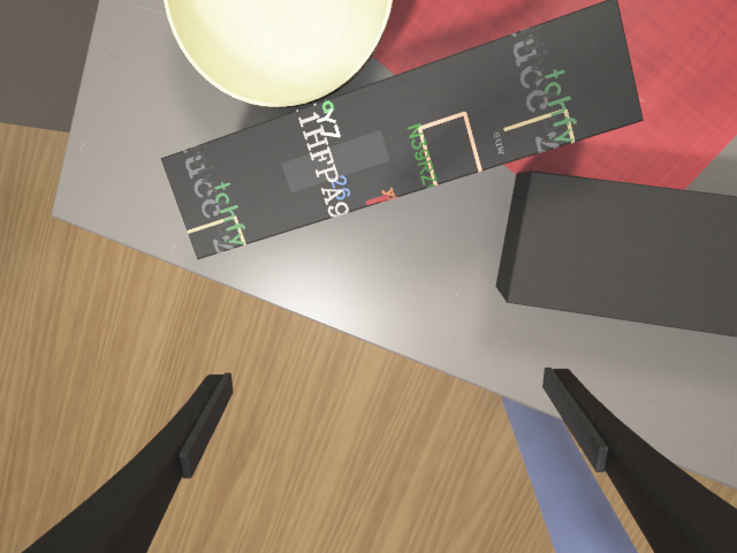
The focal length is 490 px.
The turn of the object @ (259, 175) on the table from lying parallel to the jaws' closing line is 16°.
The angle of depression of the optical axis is 77°.
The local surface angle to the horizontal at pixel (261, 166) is 0°.
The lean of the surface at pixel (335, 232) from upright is 90°.
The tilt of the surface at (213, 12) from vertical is 52°.
